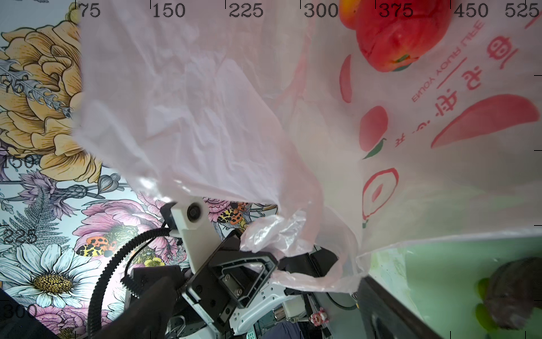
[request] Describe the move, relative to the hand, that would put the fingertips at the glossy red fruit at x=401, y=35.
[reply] 111 millimeters right, 115 millimeters up, 121 millimeters forward
